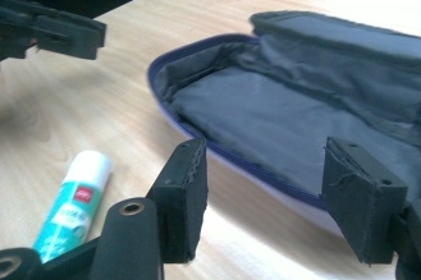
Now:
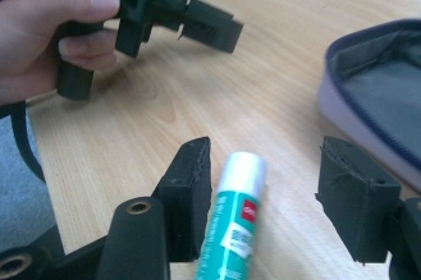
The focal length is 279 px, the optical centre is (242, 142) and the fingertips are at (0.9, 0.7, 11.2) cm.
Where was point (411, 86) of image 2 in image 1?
[235, 84]
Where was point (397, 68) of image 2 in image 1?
[228, 72]
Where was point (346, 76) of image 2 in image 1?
[184, 83]
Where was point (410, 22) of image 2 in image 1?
[228, 36]
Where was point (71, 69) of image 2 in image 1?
out of view
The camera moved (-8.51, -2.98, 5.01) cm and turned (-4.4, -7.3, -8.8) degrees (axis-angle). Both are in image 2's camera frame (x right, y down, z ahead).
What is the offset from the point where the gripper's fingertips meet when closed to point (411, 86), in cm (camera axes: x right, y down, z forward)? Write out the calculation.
In image 1: (235, 84)
Lens distortion: small
Corrected for the turn = (235, 84) rotated by (4.4, 7.3, 8.8) degrees = (282, 63)
Parallax in x = 282 - 411 = -129 px
Pixels from centre = 282 - 242 = 40 px
Depth = (focal length × move right - pixels from centre × move ahead) / parallax = (279 × (-8.51) - 40 × 5.01) / (-129) = (-2374.29 - 200.4) / (-129) = -2574.69 / (-129) = 20.0 cm
Right of the camera = (x - centre x) × depth / focal length = (411 - 242) × 20.0 / 279 = 12.1 cm
Down from the camera = (y - centre y) × depth / focal length = (86 - 142) × 20.0 / 279 = -4.0 cm
Offset = (right, down, depth) - fingertips = (12.1, -4.0, 20.0) - (0.9, 0.7, 11.2) = (11.2, -4.7, 8.8) cm
Between the fingers? no
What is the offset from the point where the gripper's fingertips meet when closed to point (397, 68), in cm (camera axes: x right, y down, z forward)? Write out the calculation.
In image 1: (228, 72)
Lens distortion: small
Corrected for the turn = (228, 72) rotated by (4.4, 7.3, 8.8) degrees = (276, 50)
Parallax in x = 276 - 397 = -121 px
Pixels from centre = 276 - 242 = 34 px
Depth = (focal length × move right - pixels from centre × move ahead) / parallax = (279 × (-8.51) - 34 × 5.01) / (-121) = (-2374.29 - 170.34) / (-121) = -2544.63 / (-121) = 21.0 cm
Right of the camera = (x - centre x) × depth / focal length = (397 - 242) × 21.0 / 279 = 11.7 cm
Down from the camera = (y - centre y) × depth / focal length = (68 - 142) × 21.0 / 279 = -5.6 cm
Offset = (right, down, depth) - fingertips = (11.7, -5.6, 21.0) - (0.9, 0.7, 11.2) = (10.8, -6.3, 9.8) cm
Between the fingers? no
